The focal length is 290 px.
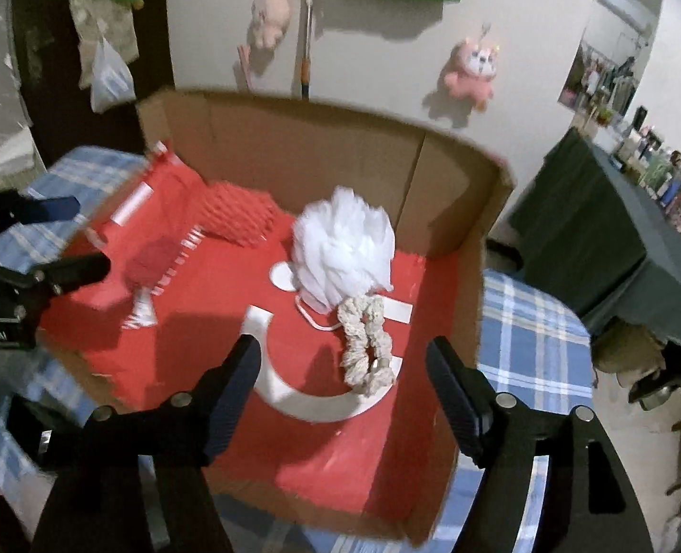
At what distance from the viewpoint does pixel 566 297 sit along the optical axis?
0.626 meters

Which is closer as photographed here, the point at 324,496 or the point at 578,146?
the point at 324,496

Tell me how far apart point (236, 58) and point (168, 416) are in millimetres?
1413

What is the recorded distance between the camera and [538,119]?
779 mm

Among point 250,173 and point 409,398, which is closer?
point 409,398

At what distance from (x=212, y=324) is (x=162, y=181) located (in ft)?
0.616

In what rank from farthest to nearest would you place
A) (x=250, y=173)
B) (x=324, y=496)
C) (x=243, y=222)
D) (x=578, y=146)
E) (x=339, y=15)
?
(x=339, y=15)
(x=578, y=146)
(x=250, y=173)
(x=243, y=222)
(x=324, y=496)

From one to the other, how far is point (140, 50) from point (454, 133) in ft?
4.819

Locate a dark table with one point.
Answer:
(605, 227)

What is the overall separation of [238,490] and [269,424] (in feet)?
0.202

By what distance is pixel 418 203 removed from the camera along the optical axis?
25.6 centimetres

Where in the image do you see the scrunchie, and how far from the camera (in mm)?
[365,341], 221 mm

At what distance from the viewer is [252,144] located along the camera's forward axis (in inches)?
10.34

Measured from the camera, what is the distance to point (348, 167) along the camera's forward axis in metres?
0.253

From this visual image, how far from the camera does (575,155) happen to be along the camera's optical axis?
0.690 m

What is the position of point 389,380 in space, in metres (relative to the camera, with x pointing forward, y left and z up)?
(0.207, -0.036, -0.077)

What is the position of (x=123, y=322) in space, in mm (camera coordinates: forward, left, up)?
(225, 210, -47)

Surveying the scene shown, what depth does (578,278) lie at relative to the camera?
58.9 cm

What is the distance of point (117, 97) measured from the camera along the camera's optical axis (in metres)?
0.748

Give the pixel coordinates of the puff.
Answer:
(343, 251)
